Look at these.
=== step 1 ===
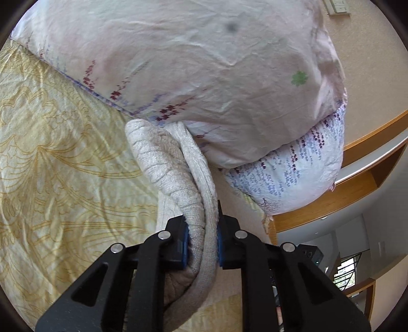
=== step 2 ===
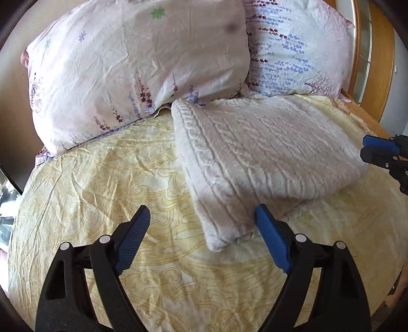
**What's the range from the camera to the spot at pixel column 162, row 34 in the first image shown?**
About 3.3 inches

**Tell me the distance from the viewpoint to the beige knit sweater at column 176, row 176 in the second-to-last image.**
About 4.3 inches

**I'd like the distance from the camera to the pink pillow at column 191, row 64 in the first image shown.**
About 4.4 inches

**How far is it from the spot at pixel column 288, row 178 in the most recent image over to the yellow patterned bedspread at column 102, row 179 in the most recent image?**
About 9.0 inches

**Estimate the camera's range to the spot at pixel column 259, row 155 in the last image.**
About 5.1 inches

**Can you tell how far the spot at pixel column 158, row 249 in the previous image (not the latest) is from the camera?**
About 2.6 inches

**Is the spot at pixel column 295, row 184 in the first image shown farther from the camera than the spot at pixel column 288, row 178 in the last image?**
Yep

